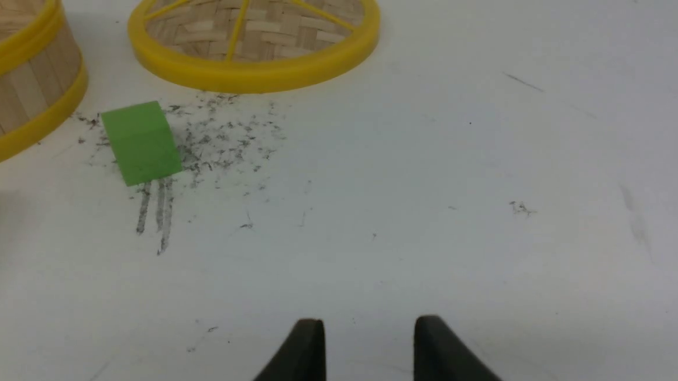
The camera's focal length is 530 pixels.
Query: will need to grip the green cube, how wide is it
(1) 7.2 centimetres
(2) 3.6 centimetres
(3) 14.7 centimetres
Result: 2
